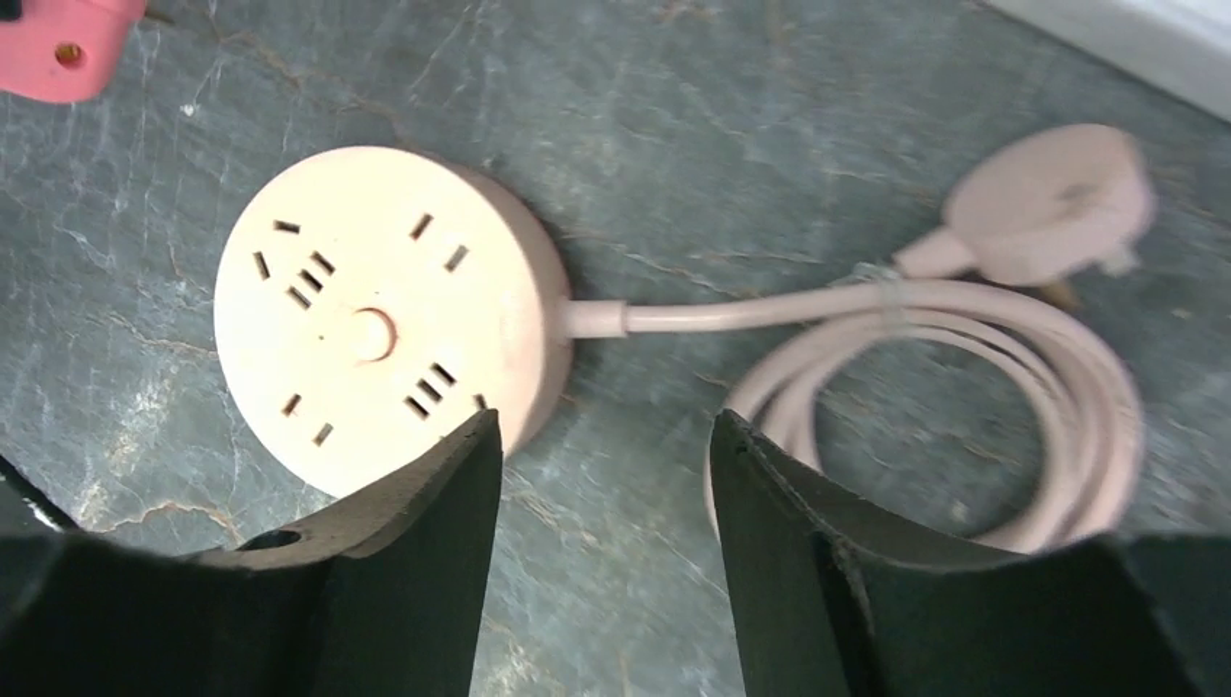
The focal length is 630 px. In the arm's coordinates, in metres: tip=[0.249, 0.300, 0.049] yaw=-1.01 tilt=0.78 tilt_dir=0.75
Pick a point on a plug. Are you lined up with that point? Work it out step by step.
Plug: at (1048, 211)
Where the gripper would land if it went straight down: (632, 389)
Error right in the image ≈ 0.095 m
Error up in the image ≈ 0.048 m
Image right, in the arm's axes = (cos(yaw), sin(yaw)) = (cos(-1.01), sin(-1.01)) = (0.532, -0.847)
Image up, in the arm's axes = (-sin(yaw), cos(yaw)) = (0.847, 0.532)
Move = error right × image right + error up × image up = 0.095 × (0.532, -0.847) + 0.048 × (0.847, 0.532) = (0.091, -0.055) m
Target = tip + move = (0.249, 0.300) + (0.091, -0.055) = (0.340, 0.245) m
Distance to move = √(0.091² + (-0.055)²) = 0.106 m
Lined up (within 0.02 m)? 0.106 ≥ 0.02, so no
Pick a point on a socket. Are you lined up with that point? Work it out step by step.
Socket: at (391, 291)
Where the gripper would land if it went straight down: (632, 389)
Error right in the image ≈ -0.060 m
Error up in the image ≈ 0.030 m
Image right, in the arm's axes = (cos(yaw), sin(yaw)) = (cos(-1.01), sin(-1.01)) = (0.532, -0.847)
Image up, in the arm's axes = (-sin(yaw), cos(yaw)) = (0.847, 0.532)
Move = error right × image right + error up × image up = -0.060 × (0.532, -0.847) + 0.030 × (0.847, 0.532) = (-0.007, 0.067) m
Target = tip + move = (0.249, 0.300) + (-0.007, 0.067) = (0.242, 0.367) m
Distance to move = √((-0.007)² + 0.067²) = 0.067 m
Lined up (within 0.02 m)? 0.067 ≥ 0.02, so no
